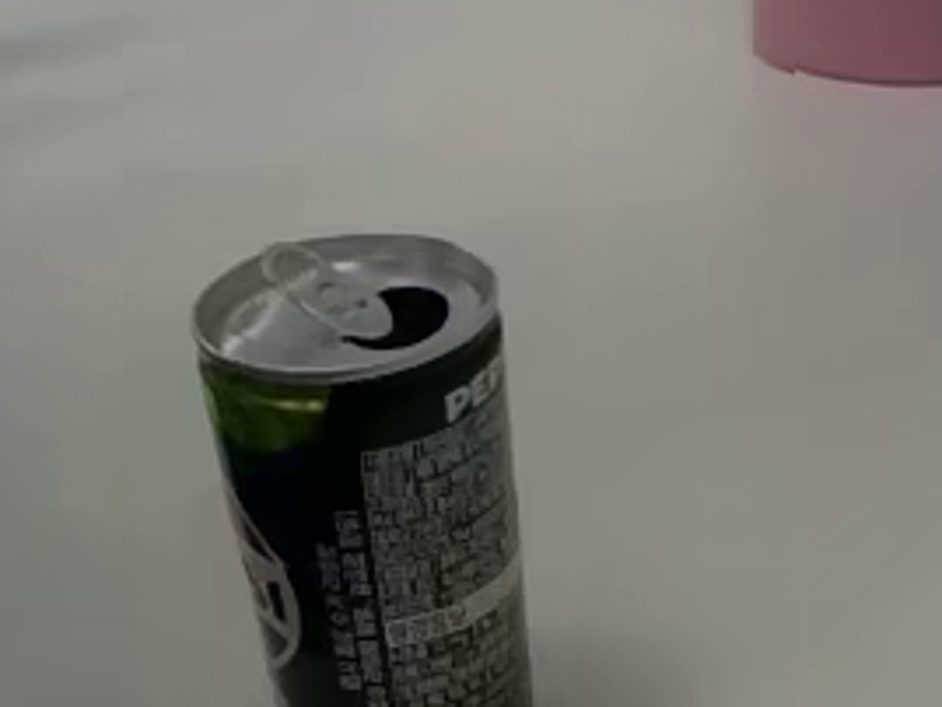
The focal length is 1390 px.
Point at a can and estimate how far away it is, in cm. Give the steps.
Position in the image: (369, 540)
Opposite edges: (235, 539), (514, 515)
Apparent span = √((514 − 235)² + (539 − 515)²) = 280 px
True span ≈ 5.0 cm
Depth = focal length × true span ÷ apparent span = 1390 × 5.0 ÷ 280 = 24.8 cm
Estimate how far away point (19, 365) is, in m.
0.444
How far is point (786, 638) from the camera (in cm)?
30.9
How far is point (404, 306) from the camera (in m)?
0.240
